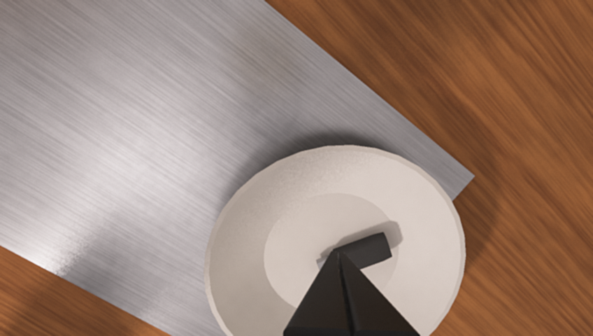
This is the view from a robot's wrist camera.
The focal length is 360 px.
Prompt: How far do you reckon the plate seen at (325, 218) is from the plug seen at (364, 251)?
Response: Close to 3.1 centimetres.

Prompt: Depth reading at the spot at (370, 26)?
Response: Close to 19.9 centimetres.

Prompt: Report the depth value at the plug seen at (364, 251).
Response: That's 22.2 centimetres.

